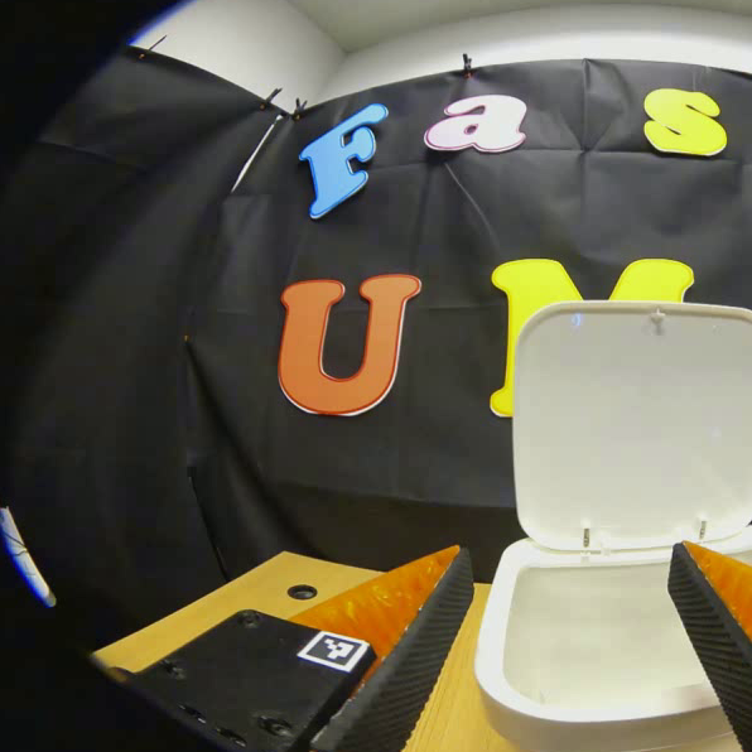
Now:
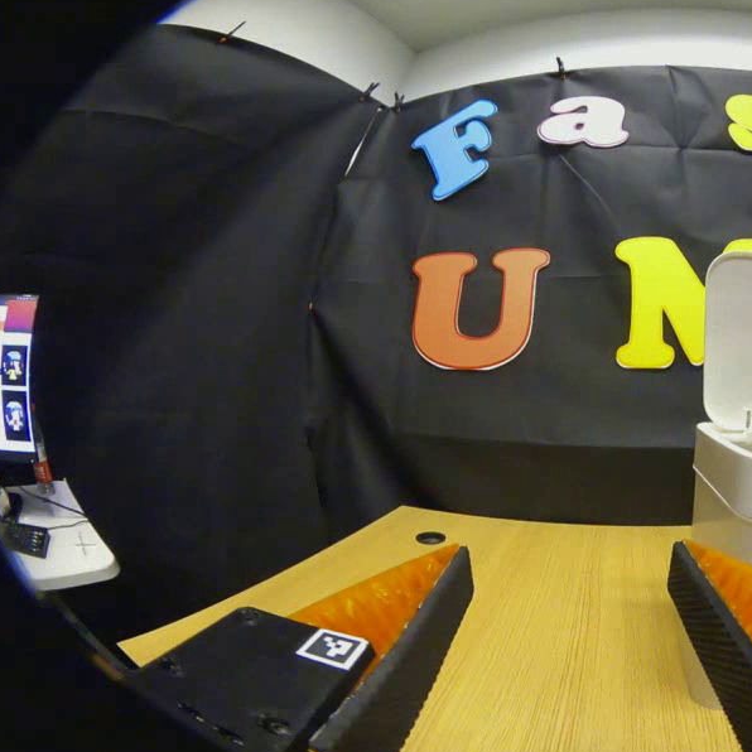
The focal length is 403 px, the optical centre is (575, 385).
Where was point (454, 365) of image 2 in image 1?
[318, 409]
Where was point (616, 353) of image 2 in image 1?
[490, 399]
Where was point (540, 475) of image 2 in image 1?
[409, 532]
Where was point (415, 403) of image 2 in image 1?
[283, 448]
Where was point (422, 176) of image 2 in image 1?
[303, 191]
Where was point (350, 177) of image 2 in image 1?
[235, 193]
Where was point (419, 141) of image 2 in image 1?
[306, 152]
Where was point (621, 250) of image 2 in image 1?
[498, 276]
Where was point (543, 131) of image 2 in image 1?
[430, 137]
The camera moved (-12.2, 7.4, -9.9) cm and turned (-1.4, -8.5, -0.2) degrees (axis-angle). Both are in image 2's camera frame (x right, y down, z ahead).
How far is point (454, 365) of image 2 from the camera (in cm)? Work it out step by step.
In image 1: (318, 409)
Lens distortion: too large to triangulate
Depth by eye ~ 77.1 cm
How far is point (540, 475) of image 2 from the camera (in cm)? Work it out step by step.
In image 1: (409, 532)
Lens distortion: too large to triangulate
Depth by eye ~ 73.5 cm
